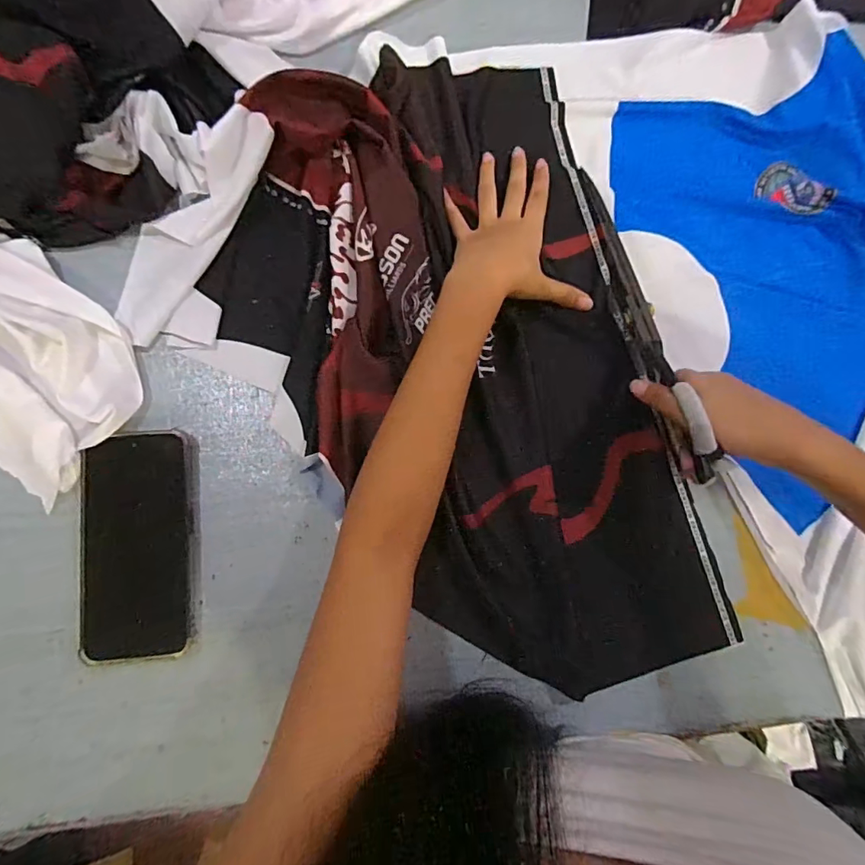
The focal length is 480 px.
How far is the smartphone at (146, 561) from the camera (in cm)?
36.8
